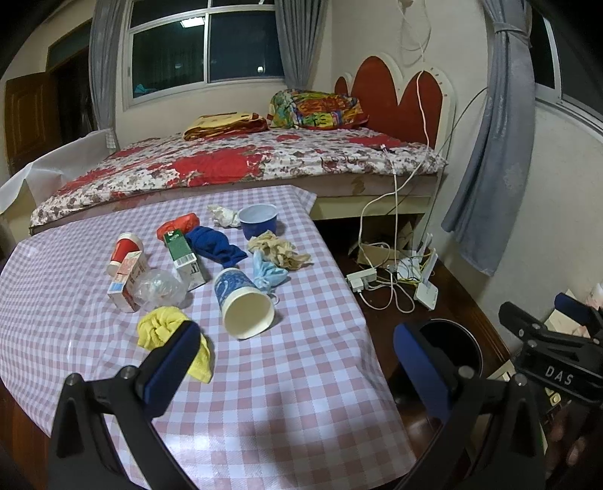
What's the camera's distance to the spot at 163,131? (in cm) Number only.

172.3

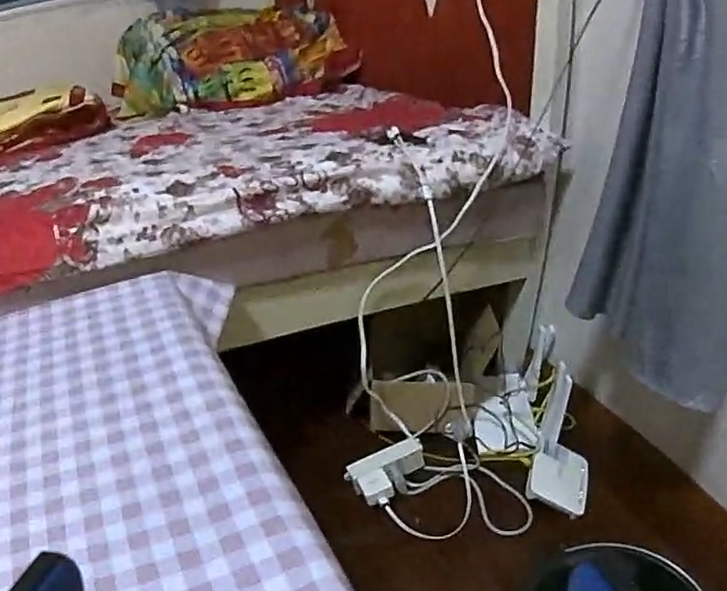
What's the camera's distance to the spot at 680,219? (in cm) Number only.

66.4

